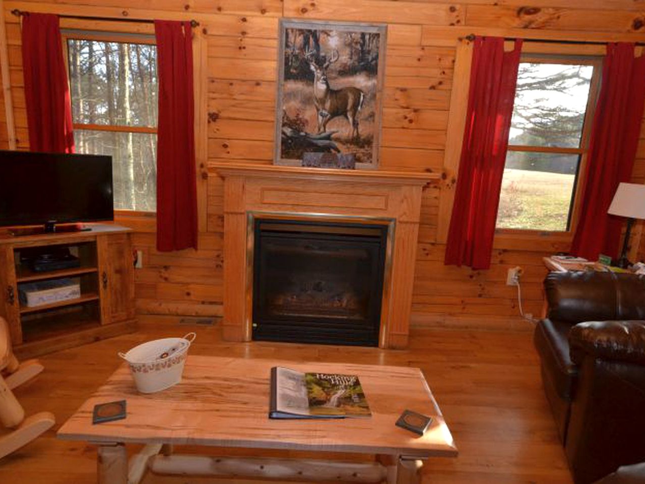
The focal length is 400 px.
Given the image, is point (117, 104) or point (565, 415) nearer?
point (565, 415)

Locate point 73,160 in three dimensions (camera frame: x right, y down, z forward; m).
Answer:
(-1.56, -0.51, 2.51)

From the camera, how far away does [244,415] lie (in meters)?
1.22

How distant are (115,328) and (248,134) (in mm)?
1616

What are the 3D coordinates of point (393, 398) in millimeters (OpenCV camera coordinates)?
(239, 527, 1347)

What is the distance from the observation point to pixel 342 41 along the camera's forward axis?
269 centimetres

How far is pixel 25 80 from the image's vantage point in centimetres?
263

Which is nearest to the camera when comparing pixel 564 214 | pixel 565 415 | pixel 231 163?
pixel 565 415

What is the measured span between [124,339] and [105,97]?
5.59 ft

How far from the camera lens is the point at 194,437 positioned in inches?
43.4

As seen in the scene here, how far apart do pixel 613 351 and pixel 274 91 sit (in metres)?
2.40

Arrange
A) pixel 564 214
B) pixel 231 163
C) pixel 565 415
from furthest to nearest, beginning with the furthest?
1. pixel 564 214
2. pixel 231 163
3. pixel 565 415

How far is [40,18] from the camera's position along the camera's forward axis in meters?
2.60

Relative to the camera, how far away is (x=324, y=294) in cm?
284

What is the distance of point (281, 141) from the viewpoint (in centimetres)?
281

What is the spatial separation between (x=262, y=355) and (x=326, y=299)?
1.92 feet

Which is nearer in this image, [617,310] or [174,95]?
[617,310]

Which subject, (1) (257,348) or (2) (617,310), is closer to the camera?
(2) (617,310)

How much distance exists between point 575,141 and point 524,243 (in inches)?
32.3

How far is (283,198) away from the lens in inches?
101

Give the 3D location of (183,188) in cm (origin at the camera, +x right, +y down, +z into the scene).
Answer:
(-96, -37, 278)

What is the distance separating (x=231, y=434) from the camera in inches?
44.2

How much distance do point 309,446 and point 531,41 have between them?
293 centimetres
